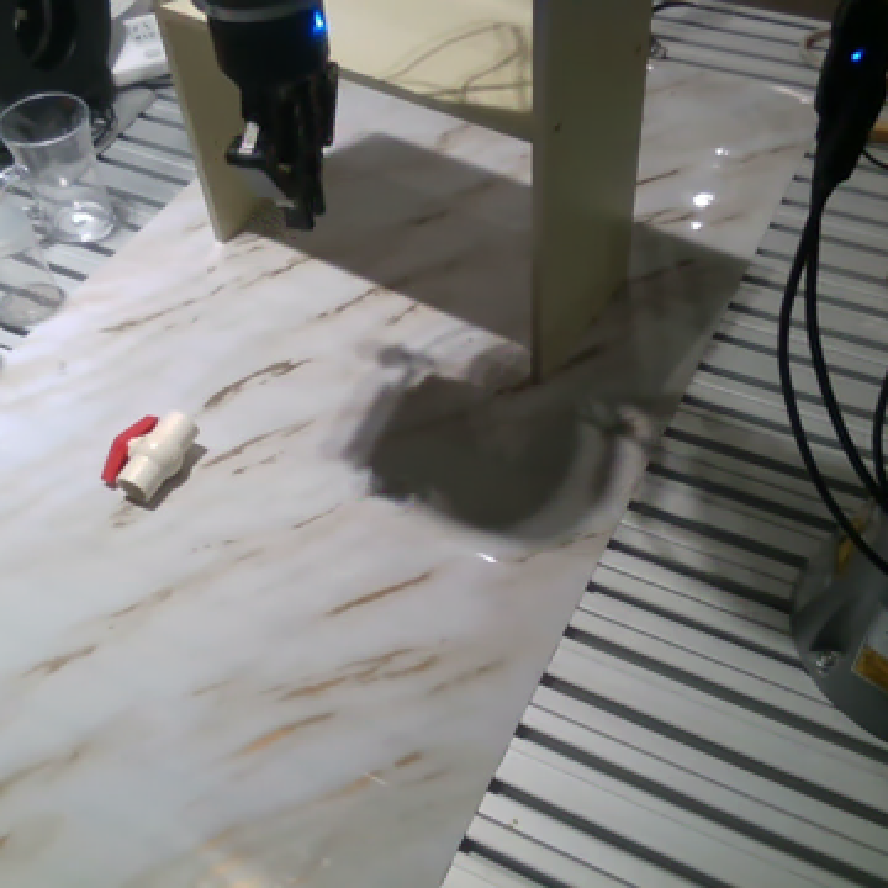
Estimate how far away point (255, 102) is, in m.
0.738
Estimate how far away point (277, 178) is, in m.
0.766
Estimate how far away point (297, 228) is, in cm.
82.4
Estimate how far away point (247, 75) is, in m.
0.724
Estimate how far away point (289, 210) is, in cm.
81.3
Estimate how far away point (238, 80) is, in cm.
73.1
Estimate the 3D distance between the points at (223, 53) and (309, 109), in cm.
8.1
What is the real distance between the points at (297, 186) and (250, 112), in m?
0.068
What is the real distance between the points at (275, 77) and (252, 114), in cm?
3.3
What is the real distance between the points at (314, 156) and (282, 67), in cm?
10.9
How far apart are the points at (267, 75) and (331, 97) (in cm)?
10.3
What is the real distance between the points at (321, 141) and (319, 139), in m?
0.004
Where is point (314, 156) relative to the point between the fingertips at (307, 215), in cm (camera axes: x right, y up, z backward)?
0.8, 3.8, 2.4
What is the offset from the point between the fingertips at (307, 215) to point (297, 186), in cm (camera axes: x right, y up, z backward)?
0.0, 1.0, 5.1
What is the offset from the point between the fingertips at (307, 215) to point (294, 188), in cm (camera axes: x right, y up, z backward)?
-0.2, 0.8, 5.3
